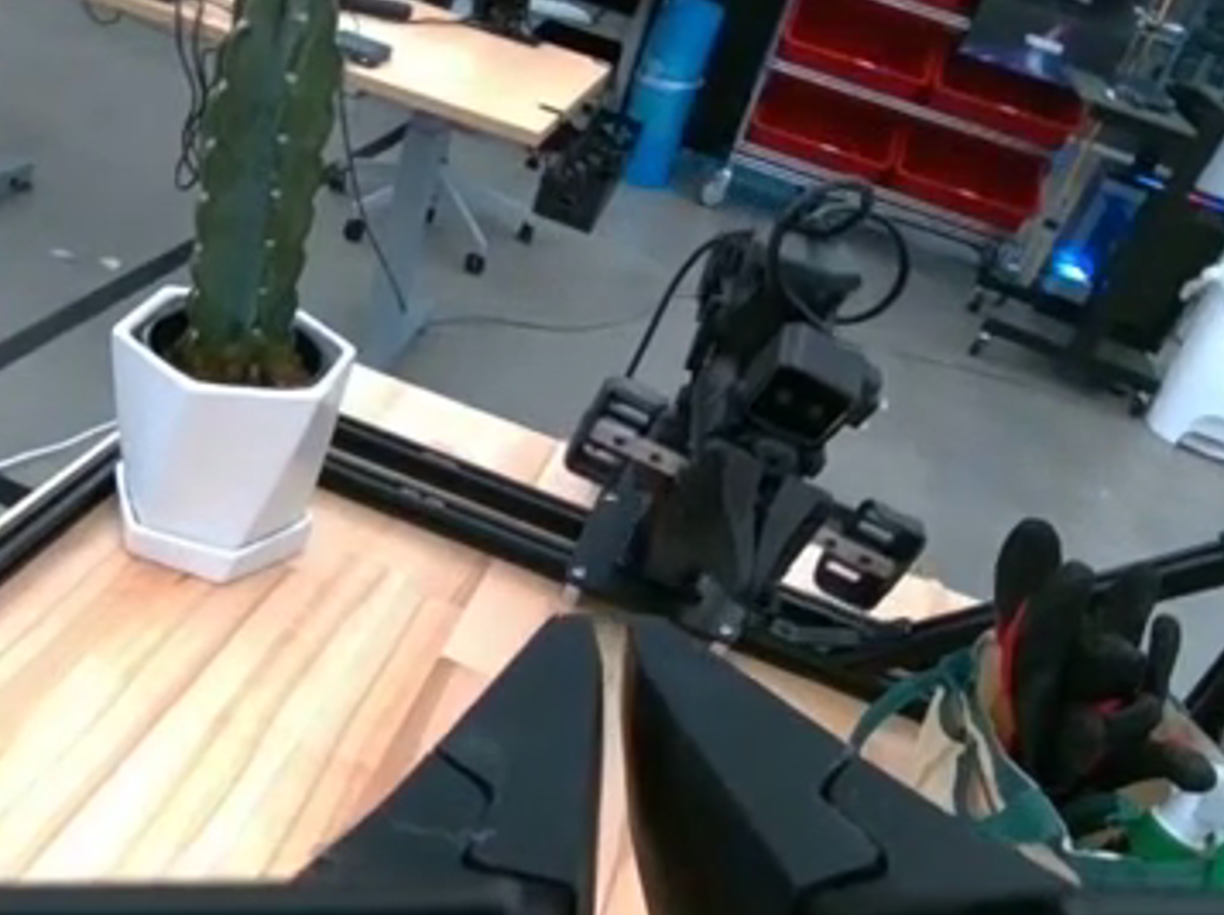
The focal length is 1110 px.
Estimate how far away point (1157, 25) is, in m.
3.778
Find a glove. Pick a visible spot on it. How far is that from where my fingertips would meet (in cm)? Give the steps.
Where the fingertips would meet: pixel (616, 676), depth ≈ 11.0 cm
Glove: pixel (1088, 645), depth ≈ 53.8 cm
Ahead = object depth − fingertip depth = 53.8 − 11.0 = 42.8 cm
Right of the fingertips ≈ 27.1 cm
Down from the fingertips ≈ 6.1 cm
Total distance = √(ahead² + right² + down²) = √(42.8² + 27.1² + 6.1²) = 51.0 cm
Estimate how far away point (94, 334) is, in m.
2.534
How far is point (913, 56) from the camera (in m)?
4.077
